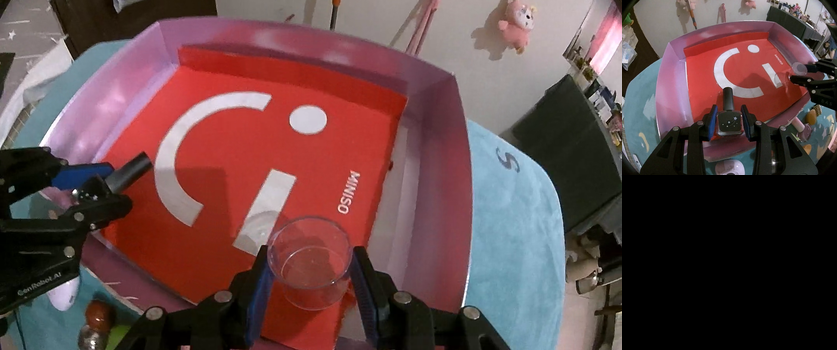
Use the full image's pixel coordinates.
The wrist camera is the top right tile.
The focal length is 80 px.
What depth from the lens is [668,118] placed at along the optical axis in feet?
0.272

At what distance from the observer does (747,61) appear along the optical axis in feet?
0.604

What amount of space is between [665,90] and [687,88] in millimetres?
58

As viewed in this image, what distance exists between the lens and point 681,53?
179mm

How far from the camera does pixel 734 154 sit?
2.89 inches

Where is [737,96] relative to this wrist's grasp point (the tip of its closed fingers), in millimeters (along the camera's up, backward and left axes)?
(16, -17, -16)

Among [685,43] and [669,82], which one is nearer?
[669,82]

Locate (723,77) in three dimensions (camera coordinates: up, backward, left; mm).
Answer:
(18, -167, 10)

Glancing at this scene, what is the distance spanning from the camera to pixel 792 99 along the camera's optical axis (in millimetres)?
137

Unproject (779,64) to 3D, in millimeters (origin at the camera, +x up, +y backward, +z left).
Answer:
(53, -178, -130)

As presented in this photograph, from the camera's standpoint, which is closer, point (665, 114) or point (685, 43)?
point (665, 114)

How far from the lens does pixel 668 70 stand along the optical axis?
121 mm

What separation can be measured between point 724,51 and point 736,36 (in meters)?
0.056

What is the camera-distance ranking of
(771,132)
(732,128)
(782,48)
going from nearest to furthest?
1. (771,132)
2. (732,128)
3. (782,48)

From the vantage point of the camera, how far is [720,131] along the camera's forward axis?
0.094 meters

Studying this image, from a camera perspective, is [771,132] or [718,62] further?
[718,62]

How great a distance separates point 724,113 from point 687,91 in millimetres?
94

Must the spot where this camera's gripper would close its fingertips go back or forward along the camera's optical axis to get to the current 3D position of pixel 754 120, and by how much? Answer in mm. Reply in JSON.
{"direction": "back", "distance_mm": 51}

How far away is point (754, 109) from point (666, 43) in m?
1.276

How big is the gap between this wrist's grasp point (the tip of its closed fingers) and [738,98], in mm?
27

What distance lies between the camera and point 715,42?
188 mm

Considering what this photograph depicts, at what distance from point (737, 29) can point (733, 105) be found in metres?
0.187

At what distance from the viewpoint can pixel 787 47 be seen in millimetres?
186

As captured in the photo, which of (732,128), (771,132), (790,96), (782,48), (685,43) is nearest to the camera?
(771,132)

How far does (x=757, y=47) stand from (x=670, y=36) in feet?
3.724

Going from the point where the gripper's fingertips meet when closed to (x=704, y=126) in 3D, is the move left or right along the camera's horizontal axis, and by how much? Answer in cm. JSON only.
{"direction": "left", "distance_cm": 2.4}

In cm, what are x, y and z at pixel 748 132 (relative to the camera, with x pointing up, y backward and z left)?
(-4.3, -6.7, -1.8)
